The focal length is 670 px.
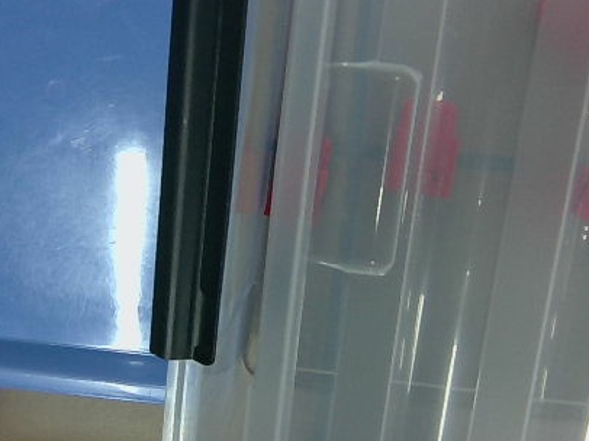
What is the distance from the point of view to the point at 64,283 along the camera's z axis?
453 millimetres

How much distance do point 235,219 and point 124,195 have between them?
187 millimetres

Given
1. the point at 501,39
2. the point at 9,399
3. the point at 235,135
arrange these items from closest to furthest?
1. the point at 235,135
2. the point at 501,39
3. the point at 9,399

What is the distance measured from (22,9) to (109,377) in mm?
247

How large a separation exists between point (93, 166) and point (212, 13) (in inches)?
8.52

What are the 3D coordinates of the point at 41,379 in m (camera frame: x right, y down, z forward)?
(-0.171, 0.107, 0.441)

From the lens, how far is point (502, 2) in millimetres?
431

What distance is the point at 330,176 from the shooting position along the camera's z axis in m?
0.446

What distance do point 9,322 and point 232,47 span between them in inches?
11.72

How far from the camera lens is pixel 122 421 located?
18.47 inches

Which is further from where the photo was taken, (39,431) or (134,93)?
(39,431)

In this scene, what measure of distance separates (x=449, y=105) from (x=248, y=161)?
18.8 centimetres

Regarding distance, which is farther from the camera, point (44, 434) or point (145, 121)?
point (44, 434)

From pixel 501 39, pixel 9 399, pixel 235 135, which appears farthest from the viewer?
pixel 9 399

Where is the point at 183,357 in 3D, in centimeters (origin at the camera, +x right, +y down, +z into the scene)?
(-4.6, 5.7, 27.3)

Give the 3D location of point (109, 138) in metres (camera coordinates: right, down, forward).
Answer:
(-0.122, -0.054, 0.439)

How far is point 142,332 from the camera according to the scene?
459mm

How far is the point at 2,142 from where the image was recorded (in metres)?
0.438

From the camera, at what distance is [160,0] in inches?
16.79

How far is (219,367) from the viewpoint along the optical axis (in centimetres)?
30.3

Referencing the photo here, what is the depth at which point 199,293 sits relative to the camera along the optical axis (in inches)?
10.68

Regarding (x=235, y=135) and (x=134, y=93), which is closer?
(x=235, y=135)

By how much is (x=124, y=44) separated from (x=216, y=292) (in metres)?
0.227
